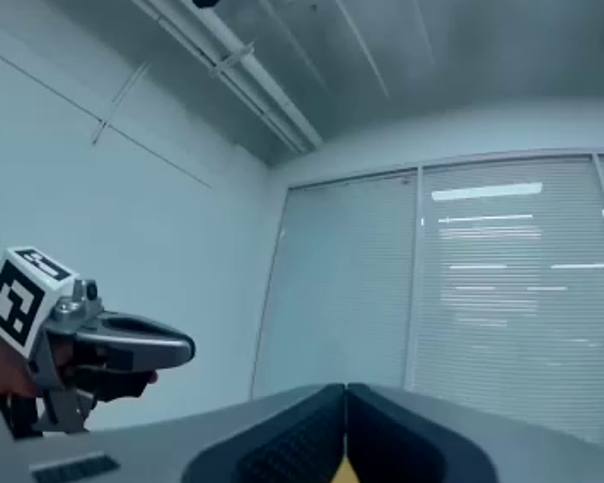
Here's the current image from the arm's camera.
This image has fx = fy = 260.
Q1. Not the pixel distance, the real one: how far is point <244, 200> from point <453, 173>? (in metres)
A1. 1.57

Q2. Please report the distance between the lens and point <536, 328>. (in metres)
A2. 0.86

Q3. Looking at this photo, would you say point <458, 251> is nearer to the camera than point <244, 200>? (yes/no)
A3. Yes.

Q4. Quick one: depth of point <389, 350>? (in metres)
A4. 1.26

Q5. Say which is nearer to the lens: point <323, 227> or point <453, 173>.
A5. point <453, 173>

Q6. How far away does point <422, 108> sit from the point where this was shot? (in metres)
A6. 1.66

